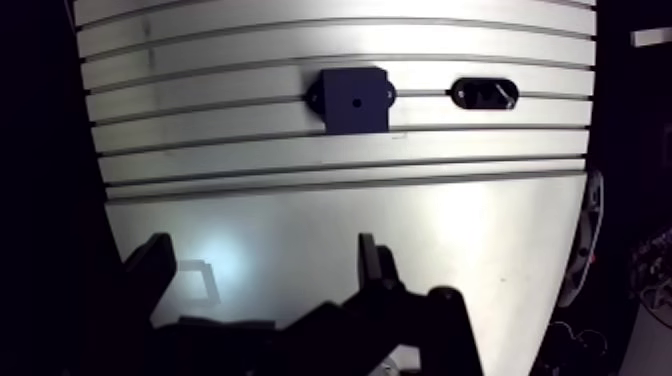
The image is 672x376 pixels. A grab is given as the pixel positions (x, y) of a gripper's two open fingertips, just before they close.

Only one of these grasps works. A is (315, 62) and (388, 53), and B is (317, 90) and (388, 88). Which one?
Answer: B

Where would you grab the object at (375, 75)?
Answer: [[317, 101], [390, 98]]

